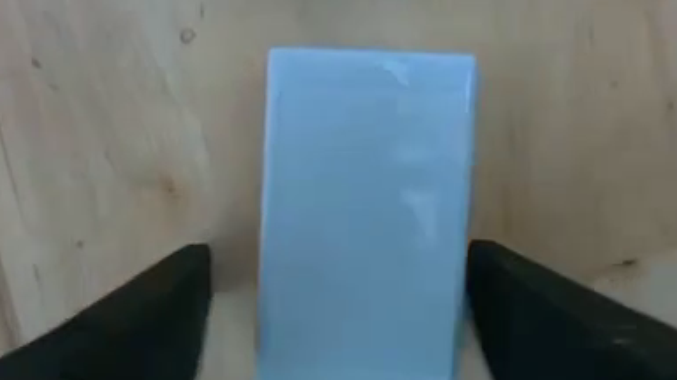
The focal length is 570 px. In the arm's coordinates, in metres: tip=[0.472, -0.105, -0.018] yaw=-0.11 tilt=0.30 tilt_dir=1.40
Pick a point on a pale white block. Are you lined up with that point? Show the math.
Pale white block: at (366, 229)
Where the gripper would land: (342, 262)
Gap right in the image ≈ 0.001 m
Gap up in the image ≈ 0.011 m
Image right, in the arm's axes = (cos(yaw), sin(yaw)) = (cos(-0.11), sin(-0.11)) = (0.994, -0.110)
Image up, in the arm's axes = (-sin(yaw), cos(yaw)) = (0.110, 0.994)
Move = gap right · image right + gap up · image up = 0.001 · (0.994, -0.110) + 0.011 · (0.110, 0.994) = (0.002, 0.011) m
Target = tip + move = (0.472, -0.105) + (0.002, 0.011) = (0.474, -0.094) m
Distance to move = √(0.002² + 0.011²) = 0.011 m
Lined up (within 0.02 m)? 0.011 < 0.02, so yes
